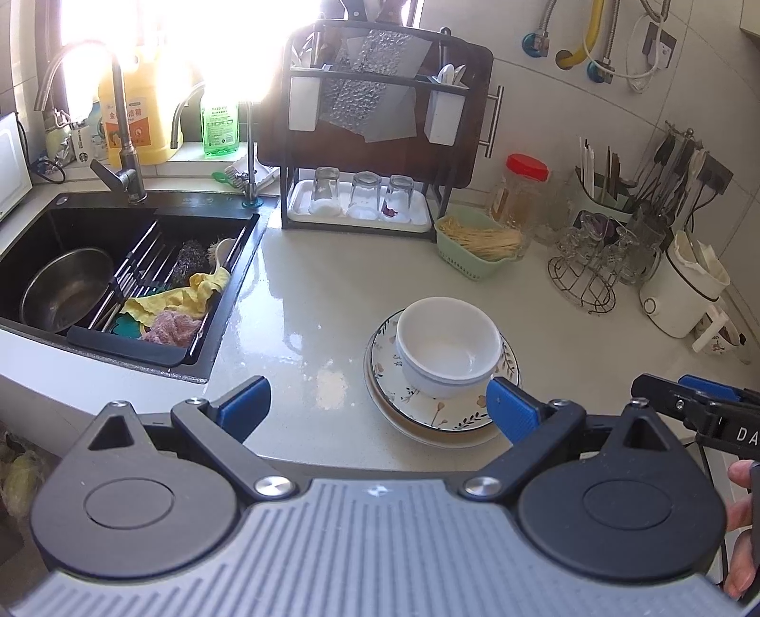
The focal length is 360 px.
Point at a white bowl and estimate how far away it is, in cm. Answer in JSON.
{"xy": [447, 339], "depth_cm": 43.2}
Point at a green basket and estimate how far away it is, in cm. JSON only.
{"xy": [476, 268], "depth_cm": 56.6}
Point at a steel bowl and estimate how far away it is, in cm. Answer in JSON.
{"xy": [88, 271], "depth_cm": 67.0}
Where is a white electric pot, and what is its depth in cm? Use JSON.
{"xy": [682, 290], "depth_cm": 52.0}
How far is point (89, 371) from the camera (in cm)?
35.5
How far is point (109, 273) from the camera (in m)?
0.662
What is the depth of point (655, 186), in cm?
65.5
